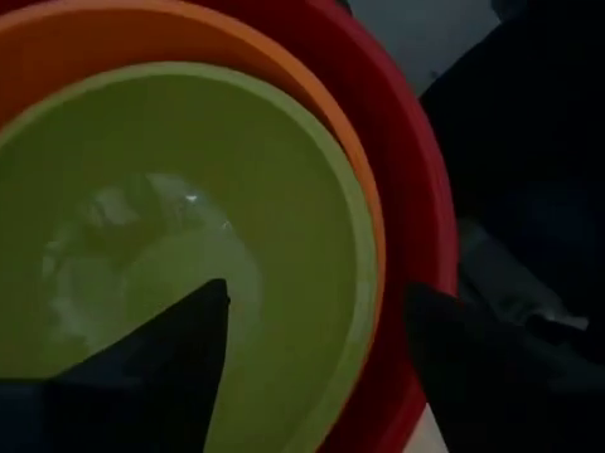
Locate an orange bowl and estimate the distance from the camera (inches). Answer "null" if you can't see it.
(32, 50), 6.6 inches
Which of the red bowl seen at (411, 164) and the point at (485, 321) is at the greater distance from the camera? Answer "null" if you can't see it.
Farther: the red bowl seen at (411, 164)
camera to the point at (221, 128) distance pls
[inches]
The point at (221, 128) sits about 7.2 inches away.
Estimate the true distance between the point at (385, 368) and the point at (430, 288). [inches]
That's roughly 2.2 inches.
